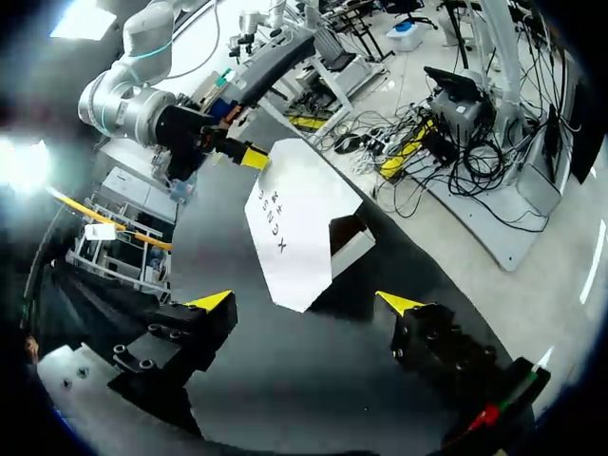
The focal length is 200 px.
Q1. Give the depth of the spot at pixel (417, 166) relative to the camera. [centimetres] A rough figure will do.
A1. 90cm

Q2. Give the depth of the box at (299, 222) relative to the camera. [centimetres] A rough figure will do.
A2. 22cm

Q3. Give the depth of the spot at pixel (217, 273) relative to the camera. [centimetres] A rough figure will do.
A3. 42cm

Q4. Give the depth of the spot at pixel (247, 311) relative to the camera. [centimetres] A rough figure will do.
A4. 32cm

